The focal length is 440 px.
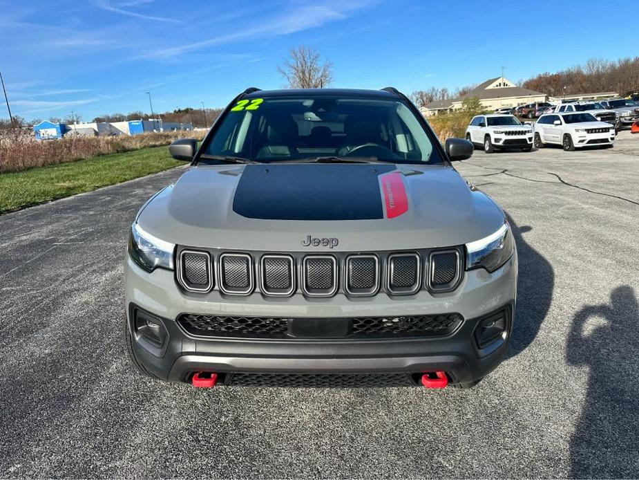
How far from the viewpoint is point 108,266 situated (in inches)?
191

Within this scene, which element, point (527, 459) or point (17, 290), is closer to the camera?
point (527, 459)

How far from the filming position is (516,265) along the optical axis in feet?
7.36

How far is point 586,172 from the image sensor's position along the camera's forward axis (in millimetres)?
11844

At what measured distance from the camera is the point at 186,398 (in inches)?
97.6

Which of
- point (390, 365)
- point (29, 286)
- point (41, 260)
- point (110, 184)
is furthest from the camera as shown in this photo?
point (110, 184)

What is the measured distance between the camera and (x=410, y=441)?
213 centimetres

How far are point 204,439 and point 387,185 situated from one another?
161 cm

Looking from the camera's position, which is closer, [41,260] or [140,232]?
[140,232]

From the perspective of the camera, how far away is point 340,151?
3223 mm

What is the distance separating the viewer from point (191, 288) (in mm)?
1942

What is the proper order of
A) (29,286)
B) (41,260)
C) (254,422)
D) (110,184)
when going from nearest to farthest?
1. (254,422)
2. (29,286)
3. (41,260)
4. (110,184)

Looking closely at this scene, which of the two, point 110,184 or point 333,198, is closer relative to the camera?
point 333,198

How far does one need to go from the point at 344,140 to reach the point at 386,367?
1951 mm

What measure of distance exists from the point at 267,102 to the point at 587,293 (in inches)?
128

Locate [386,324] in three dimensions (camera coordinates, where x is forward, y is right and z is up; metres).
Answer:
(1.95, 0.30, -0.37)

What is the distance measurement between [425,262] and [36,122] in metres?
92.1

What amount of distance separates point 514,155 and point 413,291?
19399 mm

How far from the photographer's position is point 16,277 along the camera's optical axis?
462 centimetres

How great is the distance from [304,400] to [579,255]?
400 centimetres

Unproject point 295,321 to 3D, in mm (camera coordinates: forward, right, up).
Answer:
(1890, -104, -350)

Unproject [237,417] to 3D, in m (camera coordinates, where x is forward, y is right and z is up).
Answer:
(2.31, -0.43, -0.93)

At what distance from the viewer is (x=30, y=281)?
14.6 feet
